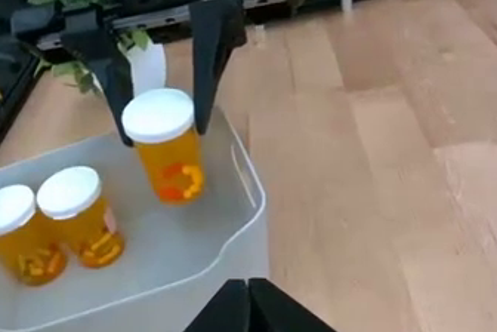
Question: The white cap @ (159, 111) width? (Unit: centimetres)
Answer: 4.6 cm.

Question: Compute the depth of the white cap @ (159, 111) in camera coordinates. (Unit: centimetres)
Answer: 30.1 cm.

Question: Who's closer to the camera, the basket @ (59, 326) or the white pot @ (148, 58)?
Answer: The basket.

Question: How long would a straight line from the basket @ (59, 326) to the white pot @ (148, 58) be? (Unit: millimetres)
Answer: 321 mm.

